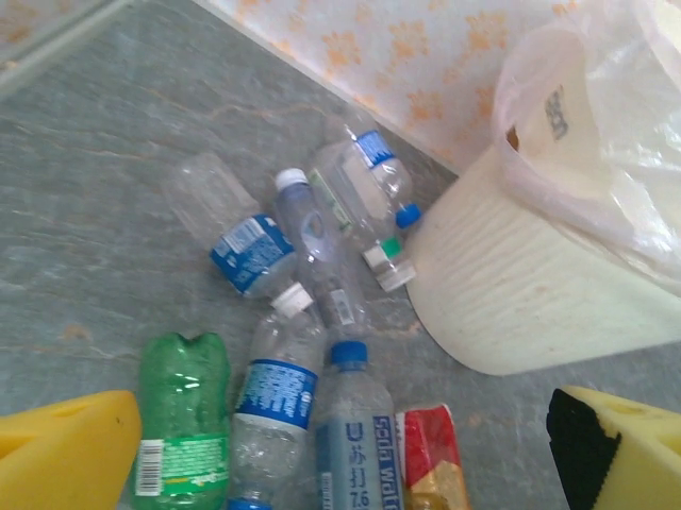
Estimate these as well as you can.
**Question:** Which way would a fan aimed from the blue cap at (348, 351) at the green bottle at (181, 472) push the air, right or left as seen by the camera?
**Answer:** left

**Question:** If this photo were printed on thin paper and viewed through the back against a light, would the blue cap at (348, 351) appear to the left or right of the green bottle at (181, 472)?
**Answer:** left

